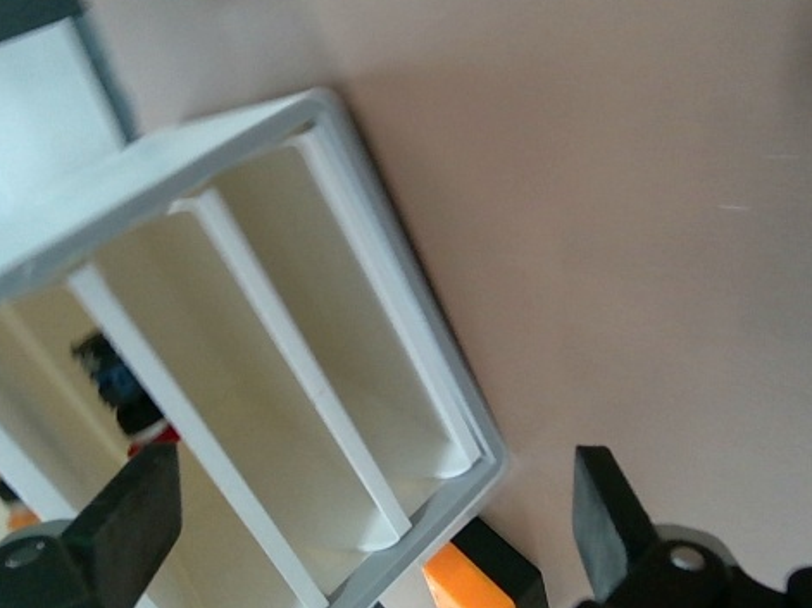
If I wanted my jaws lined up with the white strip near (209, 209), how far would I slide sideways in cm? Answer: 9.3cm left
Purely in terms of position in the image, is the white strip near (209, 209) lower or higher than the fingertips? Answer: higher
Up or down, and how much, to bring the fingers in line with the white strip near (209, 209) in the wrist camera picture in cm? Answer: 5.8cm up
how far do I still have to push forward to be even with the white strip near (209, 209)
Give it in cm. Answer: 17.0cm
